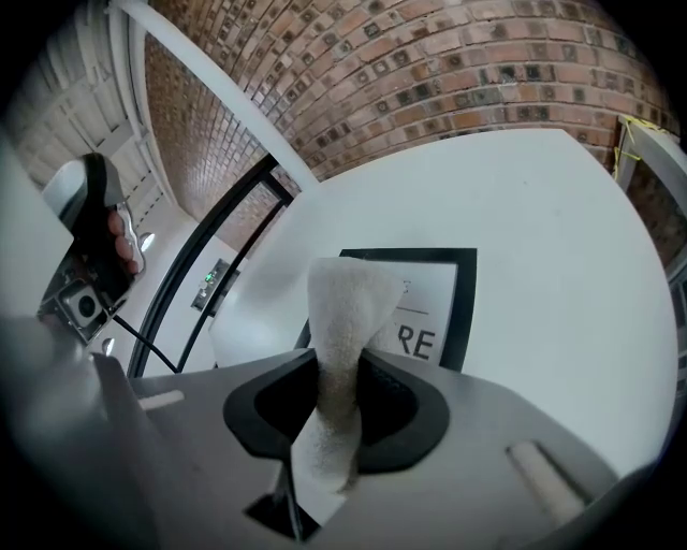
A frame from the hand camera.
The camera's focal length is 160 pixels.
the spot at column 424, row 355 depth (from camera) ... 10.1 centimeters
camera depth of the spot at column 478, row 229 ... 13.2 centimeters
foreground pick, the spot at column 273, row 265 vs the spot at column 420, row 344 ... the spot at column 420, row 344
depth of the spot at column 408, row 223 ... 18.9 centimeters
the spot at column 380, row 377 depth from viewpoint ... 7.3 centimeters
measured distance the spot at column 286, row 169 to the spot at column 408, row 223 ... 70.3 centimeters
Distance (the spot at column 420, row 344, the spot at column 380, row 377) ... 5.1 centimeters
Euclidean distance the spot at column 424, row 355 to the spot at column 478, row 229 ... 13.1 centimeters
